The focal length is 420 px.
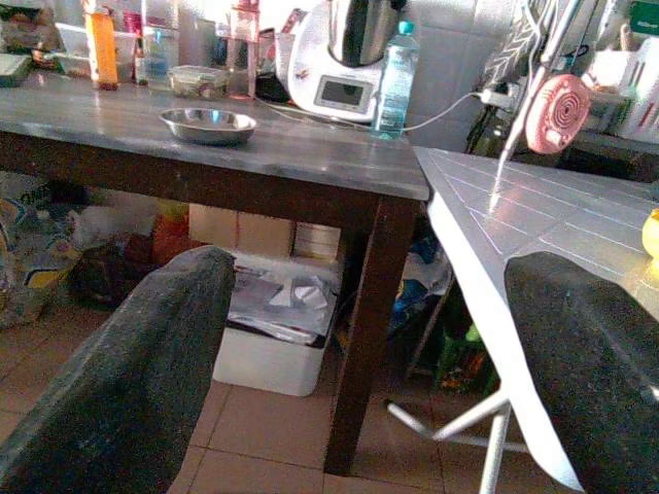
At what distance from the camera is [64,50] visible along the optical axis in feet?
3.42

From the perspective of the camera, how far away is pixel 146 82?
105.4cm

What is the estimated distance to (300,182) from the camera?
63.0cm

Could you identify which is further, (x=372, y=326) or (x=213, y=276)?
(x=372, y=326)

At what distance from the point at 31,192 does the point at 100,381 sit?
1.48m

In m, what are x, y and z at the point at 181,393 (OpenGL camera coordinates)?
(-0.026, -0.027, -0.072)

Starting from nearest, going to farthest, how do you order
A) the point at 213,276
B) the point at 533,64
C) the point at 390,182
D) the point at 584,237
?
the point at 213,276 → the point at 584,237 → the point at 390,182 → the point at 533,64

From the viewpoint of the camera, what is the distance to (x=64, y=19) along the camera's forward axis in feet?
3.76

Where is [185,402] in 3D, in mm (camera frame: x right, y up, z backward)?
(-26, -29, -74)

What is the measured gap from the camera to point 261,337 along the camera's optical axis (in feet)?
3.34

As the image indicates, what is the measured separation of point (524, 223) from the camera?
52.7cm

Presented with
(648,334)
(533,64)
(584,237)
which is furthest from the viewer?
(533,64)

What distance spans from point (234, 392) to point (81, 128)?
76.5 centimetres

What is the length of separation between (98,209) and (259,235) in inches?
20.73

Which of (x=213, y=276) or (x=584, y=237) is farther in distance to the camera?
(x=584, y=237)

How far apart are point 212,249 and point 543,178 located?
2.715 ft

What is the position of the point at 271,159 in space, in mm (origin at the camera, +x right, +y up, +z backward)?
(-87, 120, -621)

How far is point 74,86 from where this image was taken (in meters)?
0.90

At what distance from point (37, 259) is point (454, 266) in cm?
119.4

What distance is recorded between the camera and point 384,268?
0.69 meters

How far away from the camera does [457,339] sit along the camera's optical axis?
1.08 metres

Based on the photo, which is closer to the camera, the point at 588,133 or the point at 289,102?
the point at 588,133

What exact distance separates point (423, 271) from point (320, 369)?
477mm
